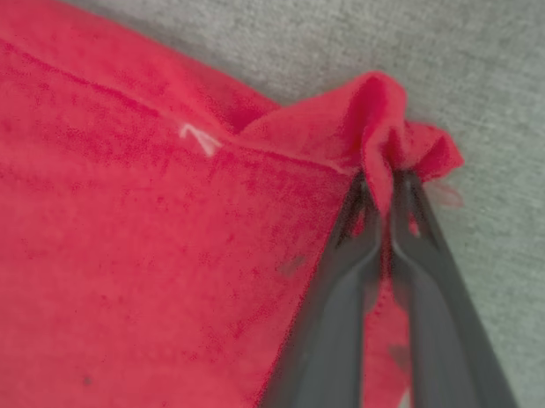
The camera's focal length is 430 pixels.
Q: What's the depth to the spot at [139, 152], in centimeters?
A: 9.5 cm
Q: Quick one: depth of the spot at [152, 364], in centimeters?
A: 11.9 cm
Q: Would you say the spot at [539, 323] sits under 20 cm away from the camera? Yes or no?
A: yes
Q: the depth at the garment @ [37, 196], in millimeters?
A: 105 mm
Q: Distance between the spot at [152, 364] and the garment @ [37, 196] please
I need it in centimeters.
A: 4.8 cm
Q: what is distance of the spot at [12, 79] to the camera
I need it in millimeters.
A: 95 mm
